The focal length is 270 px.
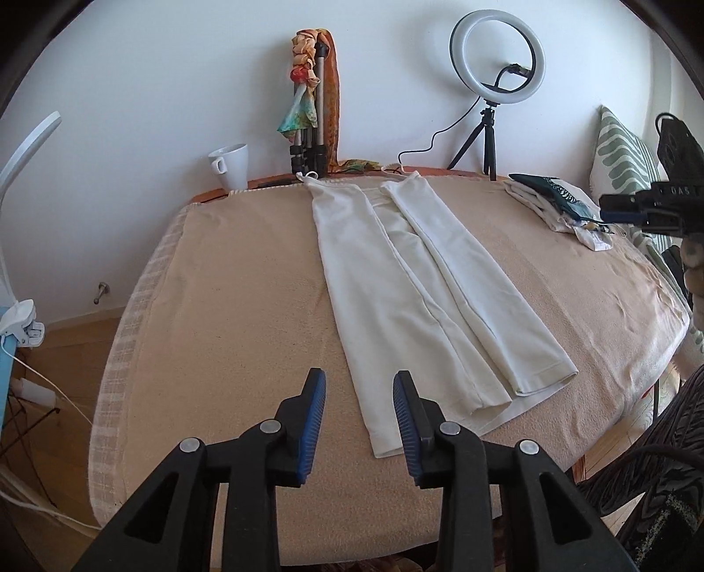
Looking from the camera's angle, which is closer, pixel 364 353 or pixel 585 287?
pixel 364 353

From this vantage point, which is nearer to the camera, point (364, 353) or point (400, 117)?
point (364, 353)

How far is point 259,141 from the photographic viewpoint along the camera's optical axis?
19.32 inches

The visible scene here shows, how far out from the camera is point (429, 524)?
0.132 m

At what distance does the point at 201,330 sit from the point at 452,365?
0.241 metres

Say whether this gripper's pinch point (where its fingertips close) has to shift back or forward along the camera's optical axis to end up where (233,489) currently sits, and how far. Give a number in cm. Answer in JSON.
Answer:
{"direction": "back", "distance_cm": 8.1}

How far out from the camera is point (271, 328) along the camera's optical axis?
0.247 meters

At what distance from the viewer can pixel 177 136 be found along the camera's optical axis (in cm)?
41.9

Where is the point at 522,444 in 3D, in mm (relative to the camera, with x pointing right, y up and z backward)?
(52, -44, -65)

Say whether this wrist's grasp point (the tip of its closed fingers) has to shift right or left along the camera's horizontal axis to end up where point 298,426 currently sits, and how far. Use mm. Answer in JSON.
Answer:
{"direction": "left", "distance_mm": 18}

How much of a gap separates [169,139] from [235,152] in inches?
7.95

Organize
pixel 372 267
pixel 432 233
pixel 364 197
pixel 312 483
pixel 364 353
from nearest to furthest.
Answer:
pixel 312 483 < pixel 364 353 < pixel 372 267 < pixel 432 233 < pixel 364 197

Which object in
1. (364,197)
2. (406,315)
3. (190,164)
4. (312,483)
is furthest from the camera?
(190,164)

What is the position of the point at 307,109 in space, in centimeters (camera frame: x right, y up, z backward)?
(-9.1, 37.3, -41.1)

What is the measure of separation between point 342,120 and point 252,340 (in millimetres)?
516

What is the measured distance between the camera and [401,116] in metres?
0.509

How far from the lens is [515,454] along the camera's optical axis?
63 millimetres

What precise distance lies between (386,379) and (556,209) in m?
0.475

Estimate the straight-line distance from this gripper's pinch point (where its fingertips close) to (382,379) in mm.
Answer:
82

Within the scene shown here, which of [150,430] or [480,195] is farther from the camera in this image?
[480,195]

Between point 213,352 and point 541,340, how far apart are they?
0.323 meters

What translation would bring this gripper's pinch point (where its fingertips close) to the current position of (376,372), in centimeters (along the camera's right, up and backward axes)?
(1.7, -1.9, -7.9)

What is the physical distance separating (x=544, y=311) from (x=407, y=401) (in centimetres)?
26.6

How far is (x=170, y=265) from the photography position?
323 mm

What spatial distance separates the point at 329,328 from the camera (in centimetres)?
24.8

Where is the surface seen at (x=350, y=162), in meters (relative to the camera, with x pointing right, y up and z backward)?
(-0.011, 0.330, -0.565)

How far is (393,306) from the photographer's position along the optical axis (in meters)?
0.260
